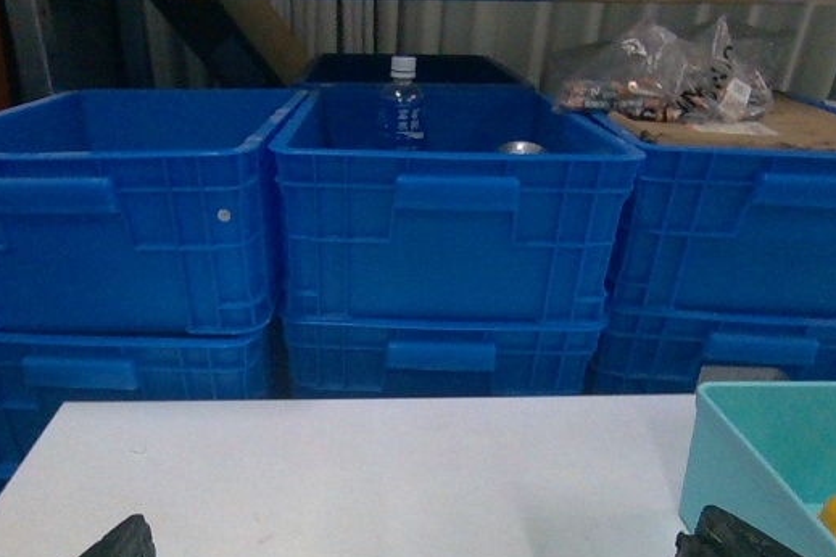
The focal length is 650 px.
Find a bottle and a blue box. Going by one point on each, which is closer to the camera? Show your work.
Bottle: at (401, 115), depth ≈ 82.9 cm
Blue box: at (107, 211), depth ≈ 51.6 cm
Compare the depths: 51.6 < 82.9
Closer: blue box
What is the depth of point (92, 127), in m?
0.872
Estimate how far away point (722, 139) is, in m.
0.689
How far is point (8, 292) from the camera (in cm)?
56.5
